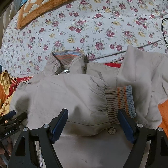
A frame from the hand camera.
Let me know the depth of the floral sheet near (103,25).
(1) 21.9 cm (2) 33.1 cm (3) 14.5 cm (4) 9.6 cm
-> 1
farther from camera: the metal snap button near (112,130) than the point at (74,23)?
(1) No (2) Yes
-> 1
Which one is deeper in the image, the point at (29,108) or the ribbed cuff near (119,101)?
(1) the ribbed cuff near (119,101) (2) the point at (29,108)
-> 2
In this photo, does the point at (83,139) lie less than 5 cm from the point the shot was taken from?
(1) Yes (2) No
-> 2
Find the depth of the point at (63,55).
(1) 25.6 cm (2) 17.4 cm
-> 1
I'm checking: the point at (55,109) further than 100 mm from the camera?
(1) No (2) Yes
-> 2
